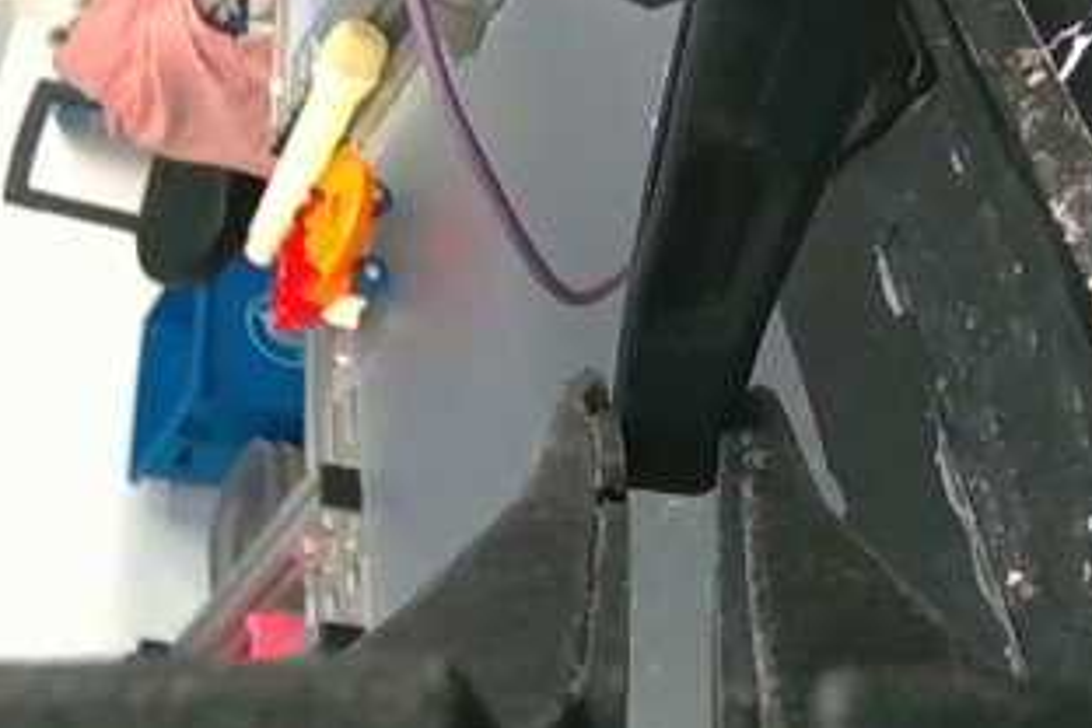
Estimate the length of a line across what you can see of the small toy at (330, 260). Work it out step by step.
Actual size ≈ 11.5 cm
Opposite edges: (330, 159), (330, 323)
Apparent size = 323 − 159 = 164 px
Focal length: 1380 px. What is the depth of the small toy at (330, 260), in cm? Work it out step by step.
Depth = focal length × actual size / apparent size = 1380 × 11.5 / 164 = 96.8 cm
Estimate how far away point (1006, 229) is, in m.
0.48
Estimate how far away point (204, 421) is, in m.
2.35
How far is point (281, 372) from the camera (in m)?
2.40
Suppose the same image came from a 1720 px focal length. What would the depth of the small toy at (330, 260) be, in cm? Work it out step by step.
Depth = focal length × actual size / apparent size = 1720 × 11.5 / 164 = 120.6 cm
